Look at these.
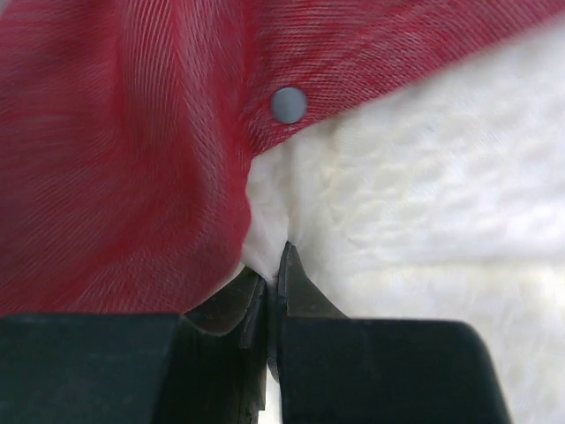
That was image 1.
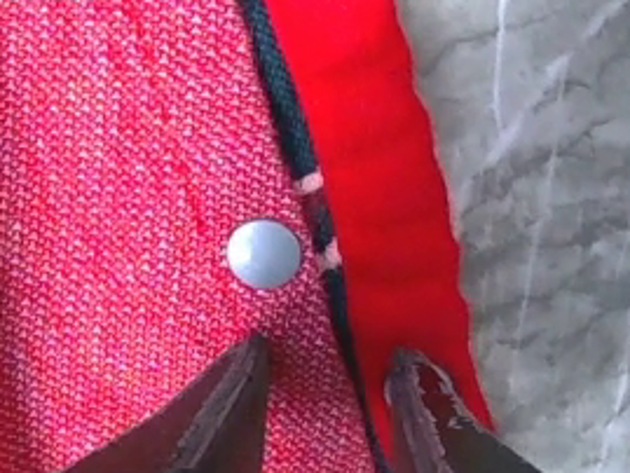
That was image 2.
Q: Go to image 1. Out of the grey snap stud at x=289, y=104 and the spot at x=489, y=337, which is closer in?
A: It's the grey snap stud at x=289, y=104.
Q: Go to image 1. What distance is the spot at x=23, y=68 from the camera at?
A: 12.5 cm or so.
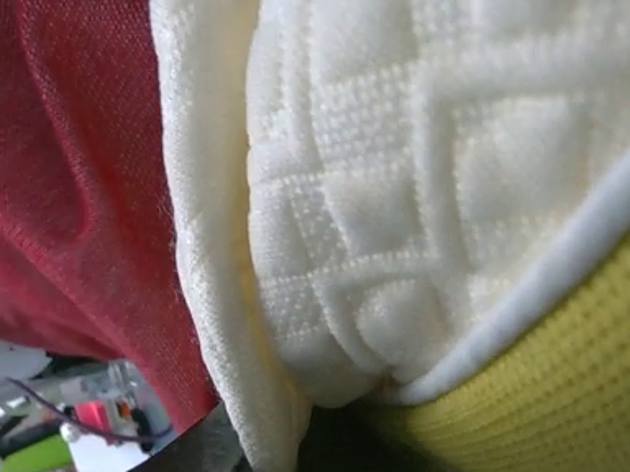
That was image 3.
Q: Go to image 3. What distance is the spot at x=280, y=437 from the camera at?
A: That's 8.9 cm.
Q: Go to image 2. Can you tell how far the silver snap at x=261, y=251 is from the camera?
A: Close to 14.2 cm.
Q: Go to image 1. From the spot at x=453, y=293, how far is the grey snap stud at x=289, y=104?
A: About 9.6 cm.
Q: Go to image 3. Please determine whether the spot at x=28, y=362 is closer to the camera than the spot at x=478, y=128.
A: no
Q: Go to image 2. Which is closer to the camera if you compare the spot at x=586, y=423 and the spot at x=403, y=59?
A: The spot at x=403, y=59 sits closer.
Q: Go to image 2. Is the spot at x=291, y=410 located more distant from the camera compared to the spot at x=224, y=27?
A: yes
